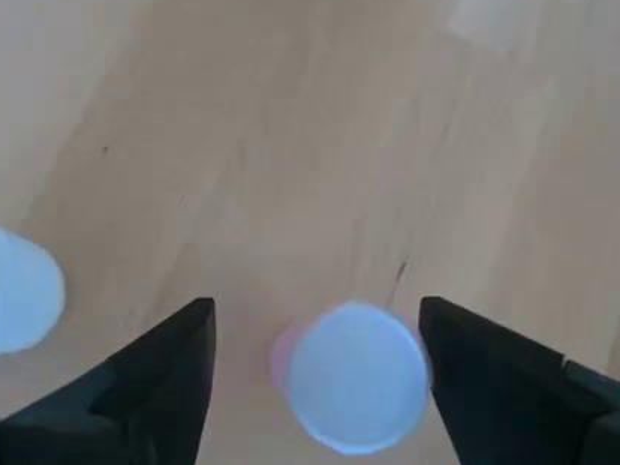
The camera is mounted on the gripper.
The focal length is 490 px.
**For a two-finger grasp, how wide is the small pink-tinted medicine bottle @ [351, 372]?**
It measures about 1.0 inches.

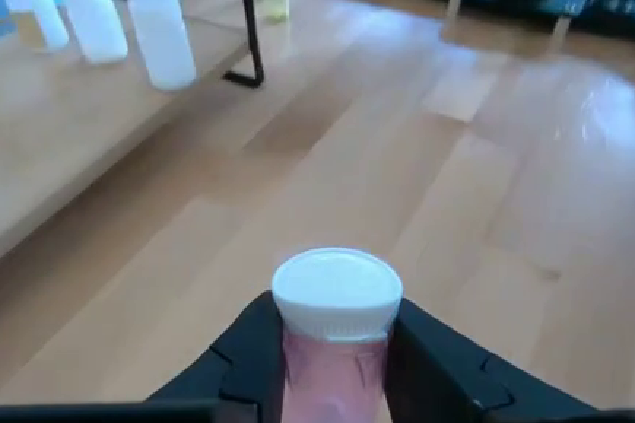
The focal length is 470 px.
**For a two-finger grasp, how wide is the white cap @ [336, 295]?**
It measures about 1.0 inches.

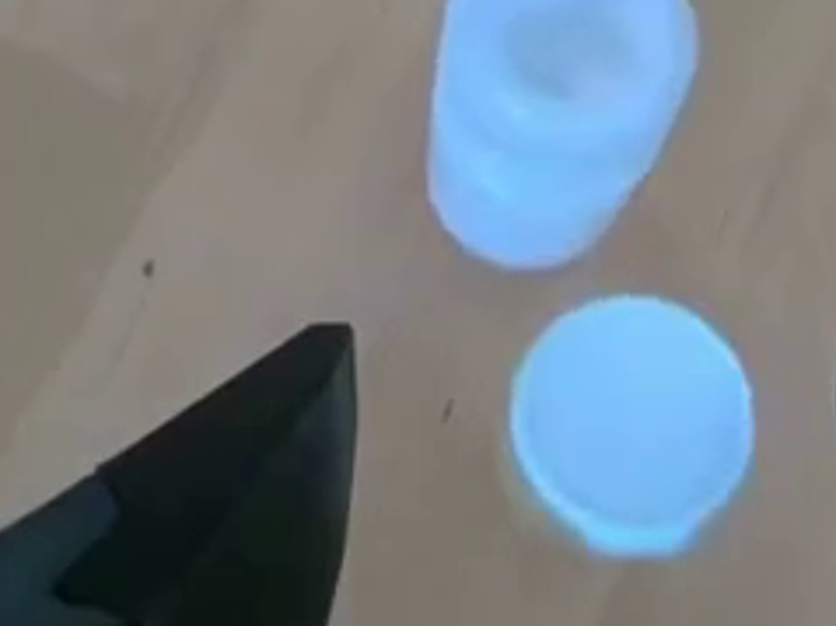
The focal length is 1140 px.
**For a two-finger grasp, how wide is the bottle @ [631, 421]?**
It measures about 1.0 inches.

